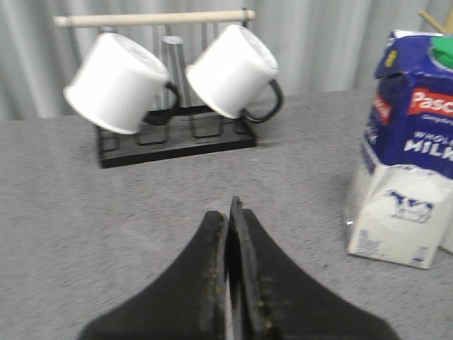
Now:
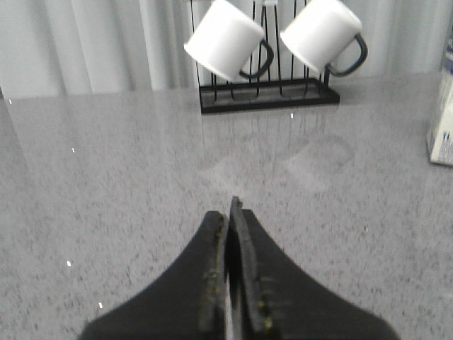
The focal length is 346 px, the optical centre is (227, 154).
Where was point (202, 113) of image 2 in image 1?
[103, 165]
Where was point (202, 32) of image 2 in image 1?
[87, 80]
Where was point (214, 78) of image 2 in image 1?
hidden
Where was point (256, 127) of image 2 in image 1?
[164, 191]
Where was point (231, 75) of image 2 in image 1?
[130, 128]
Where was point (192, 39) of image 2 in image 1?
[75, 86]
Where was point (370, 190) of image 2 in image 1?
hidden
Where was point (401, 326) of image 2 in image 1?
out of view
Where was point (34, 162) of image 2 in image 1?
out of view
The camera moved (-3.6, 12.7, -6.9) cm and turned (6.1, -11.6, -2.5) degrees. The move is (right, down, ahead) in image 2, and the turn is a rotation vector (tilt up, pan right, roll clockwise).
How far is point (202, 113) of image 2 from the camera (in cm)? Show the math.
Same point in image 1: (103, 165)
Lens distortion: small
With the camera's turn undone = (103, 165) rotated by (-6.1, 11.6, 2.5) degrees = (176, 197)
Shift in y = 197 - 113 = 84 px
Pixels from centre = 197 - 154 = 43 px
Depth = (focal length · move down - pixels from centre · move ahead) / shift = (346 · 12.7 - 43 · (-6.9)) / 84 = (4394.2 - (-296.7)) / 84 = 4690.9 / 84 = 55.8 cm
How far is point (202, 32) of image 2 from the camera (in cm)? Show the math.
Same point in image 1: (87, 80)
Lens distortion: small
With the camera's turn undone = (87, 80) rotated by (-6.1, 11.6, 2.5) degrees = (167, 117)
Shift in y = 117 - 32 = 85 px
Pixels from centre = 117 - 154 = -37 px
Depth = (focal length · move down - pixels from centre · move ahead) / shift = (346 · 12.7 - (-37) · (-6.9)) / 85 = (4394.2 - 255.3) / 85 = 4138.9 / 85 = 48.7 cm
